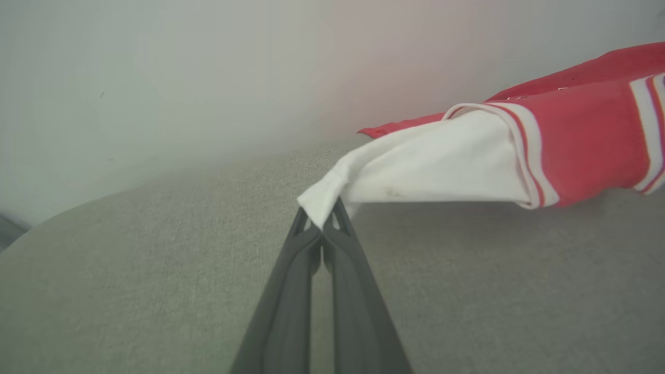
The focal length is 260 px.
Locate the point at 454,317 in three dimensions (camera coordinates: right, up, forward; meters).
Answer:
(0.073, -0.081, 0.146)

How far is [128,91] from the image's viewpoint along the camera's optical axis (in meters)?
0.374

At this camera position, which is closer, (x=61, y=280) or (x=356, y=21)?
(x=61, y=280)

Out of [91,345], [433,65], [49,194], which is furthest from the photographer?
[49,194]

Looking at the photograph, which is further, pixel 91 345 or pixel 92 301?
pixel 92 301

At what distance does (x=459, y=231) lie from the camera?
0.187 metres

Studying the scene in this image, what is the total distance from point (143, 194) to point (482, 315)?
1.113 feet

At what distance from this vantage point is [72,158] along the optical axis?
434 mm

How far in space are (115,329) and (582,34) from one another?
727 mm

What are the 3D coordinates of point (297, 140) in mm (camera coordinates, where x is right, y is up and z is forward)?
(-60, 73, 472)

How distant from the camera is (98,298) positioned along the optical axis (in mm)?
187

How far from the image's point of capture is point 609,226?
0.171 meters

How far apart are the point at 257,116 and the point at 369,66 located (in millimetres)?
201

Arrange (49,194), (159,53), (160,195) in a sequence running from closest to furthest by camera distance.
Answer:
(160,195) < (159,53) < (49,194)

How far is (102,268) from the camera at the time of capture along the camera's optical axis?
8.21 inches

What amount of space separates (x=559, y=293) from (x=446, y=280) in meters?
0.066

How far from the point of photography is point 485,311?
14.5cm

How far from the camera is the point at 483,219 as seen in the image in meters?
0.191

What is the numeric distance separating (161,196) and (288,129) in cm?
23.7

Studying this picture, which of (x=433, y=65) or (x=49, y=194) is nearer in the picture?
(x=433, y=65)

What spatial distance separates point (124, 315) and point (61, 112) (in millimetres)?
398

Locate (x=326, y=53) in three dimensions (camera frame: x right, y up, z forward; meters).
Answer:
(-0.006, 0.190, 0.378)

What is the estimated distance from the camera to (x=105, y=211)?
10.71 inches
